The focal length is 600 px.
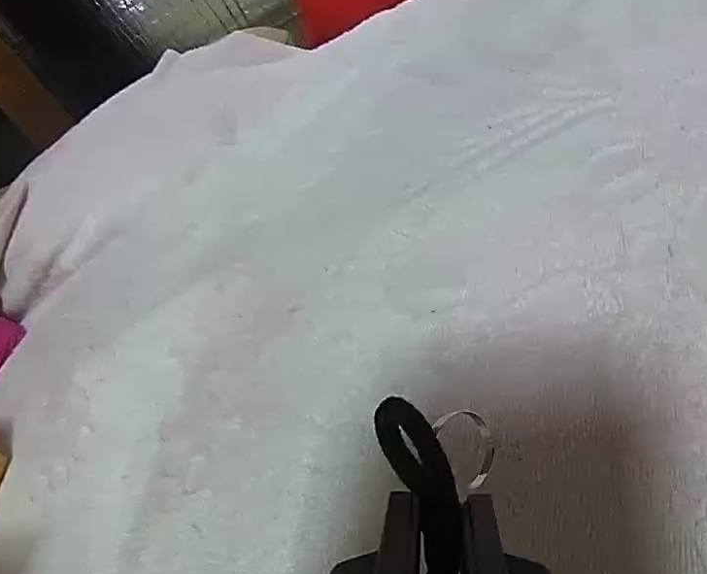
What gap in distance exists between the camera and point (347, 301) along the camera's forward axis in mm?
261

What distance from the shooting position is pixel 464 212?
258 mm

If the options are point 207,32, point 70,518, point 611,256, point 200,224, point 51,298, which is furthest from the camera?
point 207,32

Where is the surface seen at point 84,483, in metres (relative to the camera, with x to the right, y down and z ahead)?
(-0.157, 0.106, 0.304)

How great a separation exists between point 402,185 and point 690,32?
0.180 metres

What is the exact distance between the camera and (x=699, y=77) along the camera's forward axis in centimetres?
23.8

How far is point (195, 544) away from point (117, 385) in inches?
6.12

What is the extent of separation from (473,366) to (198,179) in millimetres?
385

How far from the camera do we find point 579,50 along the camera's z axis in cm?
30.6

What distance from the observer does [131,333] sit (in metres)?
0.377

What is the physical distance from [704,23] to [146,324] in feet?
1.240

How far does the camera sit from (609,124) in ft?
0.809

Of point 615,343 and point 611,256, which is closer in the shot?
point 615,343

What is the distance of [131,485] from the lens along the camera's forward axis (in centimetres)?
27.4

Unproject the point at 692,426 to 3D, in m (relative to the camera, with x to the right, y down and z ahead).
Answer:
(0.093, 0.037, 0.142)

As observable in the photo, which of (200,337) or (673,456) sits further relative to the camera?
(200,337)

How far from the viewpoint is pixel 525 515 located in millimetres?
154

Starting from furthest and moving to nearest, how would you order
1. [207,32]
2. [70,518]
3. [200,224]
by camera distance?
[207,32] → [200,224] → [70,518]

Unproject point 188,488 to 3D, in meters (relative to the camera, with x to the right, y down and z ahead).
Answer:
(-0.074, 0.086, 0.245)

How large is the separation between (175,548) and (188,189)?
0.348 meters

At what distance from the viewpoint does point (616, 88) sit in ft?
0.861

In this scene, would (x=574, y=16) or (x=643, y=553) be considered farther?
(x=574, y=16)

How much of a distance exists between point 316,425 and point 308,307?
0.222ft
